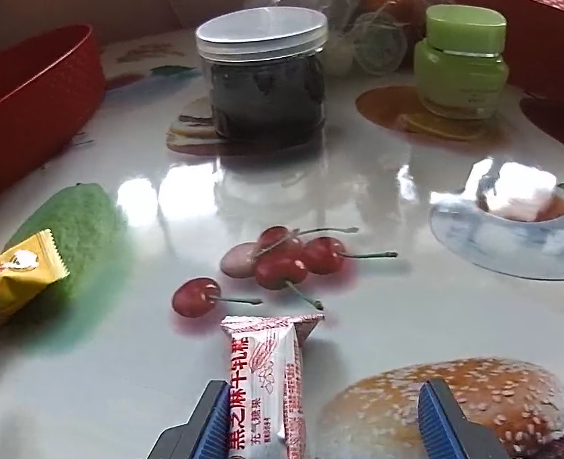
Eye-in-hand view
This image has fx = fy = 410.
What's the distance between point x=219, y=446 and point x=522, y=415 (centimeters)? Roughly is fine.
~10 centimeters
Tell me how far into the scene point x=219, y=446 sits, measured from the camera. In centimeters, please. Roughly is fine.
~9 centimeters
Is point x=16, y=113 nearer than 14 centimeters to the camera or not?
No
